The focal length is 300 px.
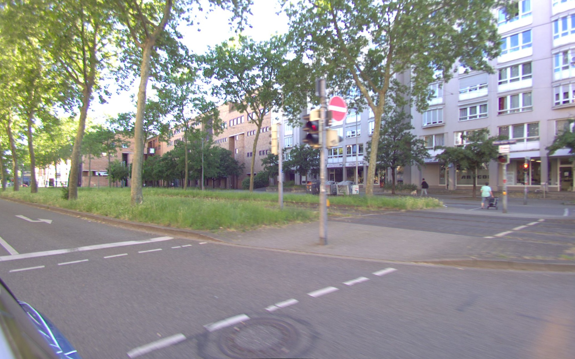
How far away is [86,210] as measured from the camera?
1408 centimetres

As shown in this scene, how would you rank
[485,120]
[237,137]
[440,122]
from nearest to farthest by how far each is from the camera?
[485,120] → [440,122] → [237,137]

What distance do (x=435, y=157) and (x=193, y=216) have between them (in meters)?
30.3

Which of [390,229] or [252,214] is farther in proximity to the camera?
[252,214]

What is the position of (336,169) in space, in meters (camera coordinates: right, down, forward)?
(8.17, -1.40, 45.84)

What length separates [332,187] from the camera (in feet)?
105

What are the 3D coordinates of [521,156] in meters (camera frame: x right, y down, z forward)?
(21.22, -1.91, 26.60)

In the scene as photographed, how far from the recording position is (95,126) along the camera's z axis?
55595 mm

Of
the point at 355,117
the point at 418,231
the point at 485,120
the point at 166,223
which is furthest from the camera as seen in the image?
the point at 355,117

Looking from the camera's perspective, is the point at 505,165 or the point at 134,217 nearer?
the point at 134,217

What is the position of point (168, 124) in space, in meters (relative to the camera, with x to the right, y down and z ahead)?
(-13.91, -6.40, 36.28)

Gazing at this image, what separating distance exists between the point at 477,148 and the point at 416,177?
10859 millimetres

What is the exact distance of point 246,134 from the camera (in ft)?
212

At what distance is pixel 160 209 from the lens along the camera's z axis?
36.2 ft

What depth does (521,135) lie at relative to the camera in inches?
1046

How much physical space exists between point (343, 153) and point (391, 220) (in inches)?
1296

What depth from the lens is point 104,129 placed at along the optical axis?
49.7m

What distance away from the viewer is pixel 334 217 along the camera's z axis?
1154 cm

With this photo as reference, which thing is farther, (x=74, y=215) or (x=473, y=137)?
(x=473, y=137)

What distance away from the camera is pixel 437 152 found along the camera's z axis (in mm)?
32293

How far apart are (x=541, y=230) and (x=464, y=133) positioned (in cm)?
2530

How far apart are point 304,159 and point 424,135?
1624 cm

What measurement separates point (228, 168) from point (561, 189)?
52.6 meters
